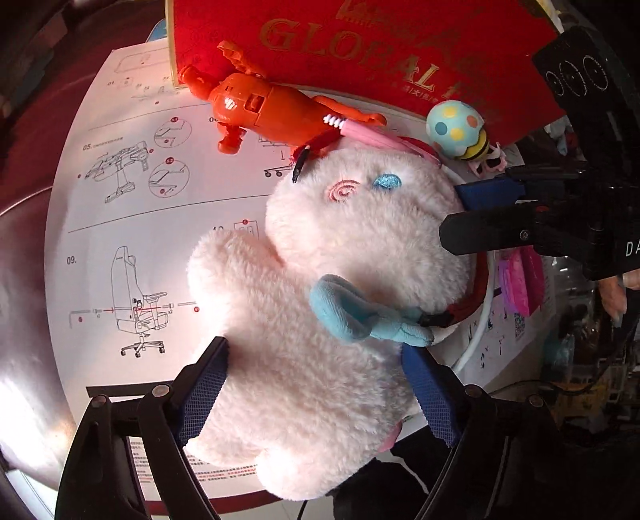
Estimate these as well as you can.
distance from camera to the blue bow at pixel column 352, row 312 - 9.3 cm.
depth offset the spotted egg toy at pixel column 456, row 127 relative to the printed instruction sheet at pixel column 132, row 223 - 5.9 cm.
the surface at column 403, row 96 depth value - 22.1 cm.
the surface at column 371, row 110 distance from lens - 23.1 cm.
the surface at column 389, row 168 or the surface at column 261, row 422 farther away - The surface at column 389, row 168.
